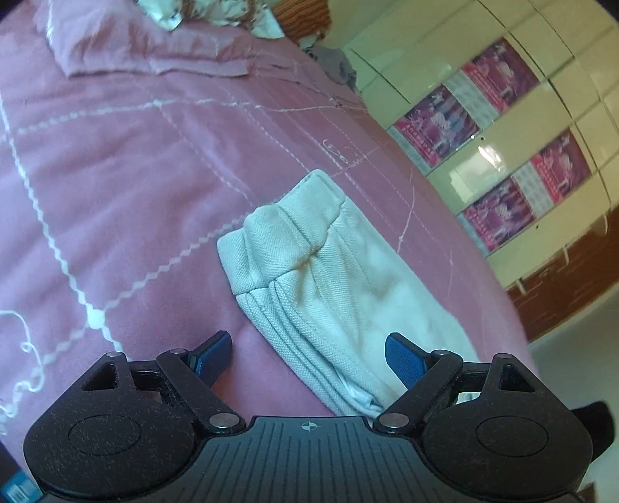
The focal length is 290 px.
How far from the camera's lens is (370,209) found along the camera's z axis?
45.2cm

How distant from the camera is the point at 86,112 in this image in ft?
0.49

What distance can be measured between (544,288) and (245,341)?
3228 millimetres

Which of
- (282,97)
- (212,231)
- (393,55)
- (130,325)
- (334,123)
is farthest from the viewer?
(393,55)

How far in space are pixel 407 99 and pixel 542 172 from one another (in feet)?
3.66

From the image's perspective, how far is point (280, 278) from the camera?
0.16 metres

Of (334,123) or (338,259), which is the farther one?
(334,123)

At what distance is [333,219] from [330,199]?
0.067 feet

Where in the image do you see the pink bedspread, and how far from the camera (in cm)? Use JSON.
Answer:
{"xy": [116, 185], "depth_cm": 14.7}

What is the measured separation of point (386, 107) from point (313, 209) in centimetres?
189.7

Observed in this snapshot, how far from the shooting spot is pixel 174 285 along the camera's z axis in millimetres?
142

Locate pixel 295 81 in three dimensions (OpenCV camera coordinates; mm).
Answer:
(-28, -446, 589)

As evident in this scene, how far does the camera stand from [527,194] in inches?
63.20

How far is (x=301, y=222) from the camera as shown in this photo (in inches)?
7.31

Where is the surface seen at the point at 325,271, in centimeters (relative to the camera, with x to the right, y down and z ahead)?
(1.2, 0.2, 19.4)

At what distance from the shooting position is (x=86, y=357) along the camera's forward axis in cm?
9.2

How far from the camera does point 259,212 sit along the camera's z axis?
16.3 centimetres

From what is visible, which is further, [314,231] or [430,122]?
[430,122]
